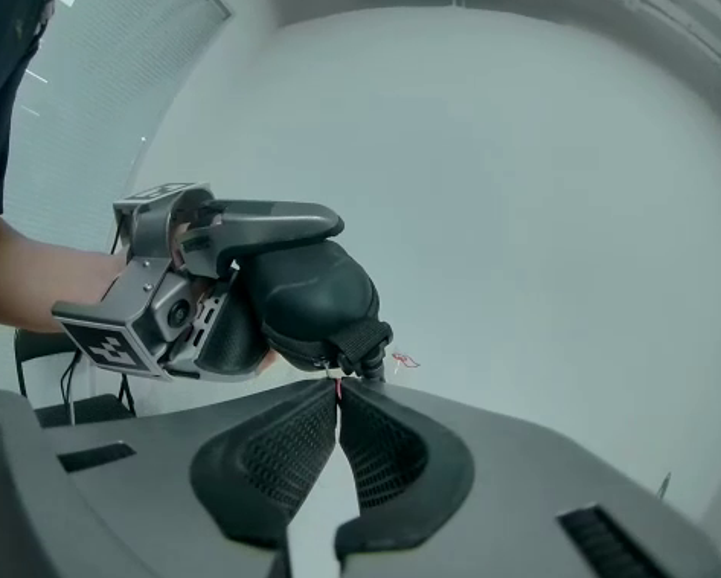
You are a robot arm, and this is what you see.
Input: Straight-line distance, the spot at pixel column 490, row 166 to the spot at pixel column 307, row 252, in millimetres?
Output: roughly 719 mm
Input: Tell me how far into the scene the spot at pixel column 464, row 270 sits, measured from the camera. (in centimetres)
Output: Maybe 60.6 cm.
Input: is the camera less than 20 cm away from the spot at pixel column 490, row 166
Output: no
